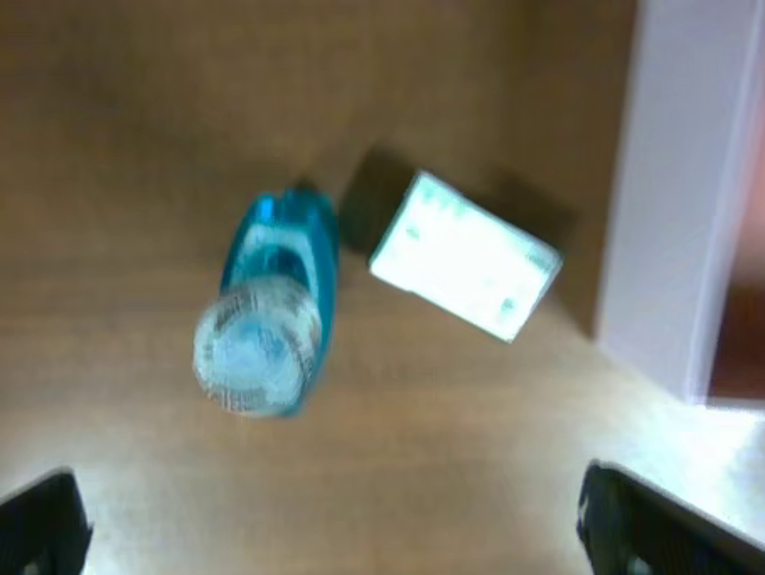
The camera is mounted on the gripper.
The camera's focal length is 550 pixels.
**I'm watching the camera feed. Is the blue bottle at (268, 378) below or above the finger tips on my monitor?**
above

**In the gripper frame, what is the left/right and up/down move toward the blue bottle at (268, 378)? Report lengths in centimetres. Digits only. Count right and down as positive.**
(-2.4, 3.2)

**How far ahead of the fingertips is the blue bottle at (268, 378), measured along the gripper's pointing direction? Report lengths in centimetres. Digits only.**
8.6

